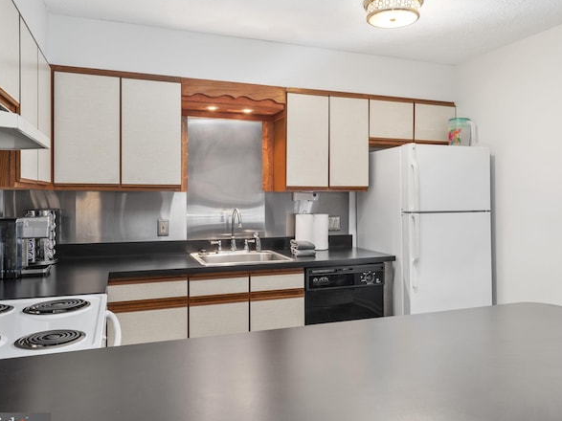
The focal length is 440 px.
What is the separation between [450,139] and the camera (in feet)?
11.7

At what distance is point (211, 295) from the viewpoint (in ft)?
8.92

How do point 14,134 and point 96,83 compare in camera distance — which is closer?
point 14,134

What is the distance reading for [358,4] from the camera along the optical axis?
2.58 metres

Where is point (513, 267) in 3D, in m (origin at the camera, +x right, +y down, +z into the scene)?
(1.69, 0.41, 3.20)

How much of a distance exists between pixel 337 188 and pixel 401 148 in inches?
22.0

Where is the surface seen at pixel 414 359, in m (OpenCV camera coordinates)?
(0.27, 0.30, 0.89)

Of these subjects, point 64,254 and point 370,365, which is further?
point 64,254

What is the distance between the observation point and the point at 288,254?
3244 mm

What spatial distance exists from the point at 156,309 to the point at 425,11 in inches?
95.5

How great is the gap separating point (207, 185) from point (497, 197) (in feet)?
7.26

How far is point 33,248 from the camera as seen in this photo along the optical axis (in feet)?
7.86

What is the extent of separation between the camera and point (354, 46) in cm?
331

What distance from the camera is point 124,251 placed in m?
3.09

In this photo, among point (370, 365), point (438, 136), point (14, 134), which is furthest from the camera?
point (438, 136)

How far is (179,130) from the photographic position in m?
2.95

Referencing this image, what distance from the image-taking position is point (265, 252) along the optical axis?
3.40 m

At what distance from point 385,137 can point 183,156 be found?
5.18 feet

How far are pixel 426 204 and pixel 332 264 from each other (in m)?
0.79

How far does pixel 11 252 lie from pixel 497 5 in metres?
3.05

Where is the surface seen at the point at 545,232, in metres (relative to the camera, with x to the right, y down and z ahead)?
(1.78, 0.15, 2.95)

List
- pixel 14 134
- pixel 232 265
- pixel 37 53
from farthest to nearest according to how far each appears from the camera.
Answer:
pixel 232 265, pixel 37 53, pixel 14 134

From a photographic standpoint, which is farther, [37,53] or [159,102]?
[159,102]
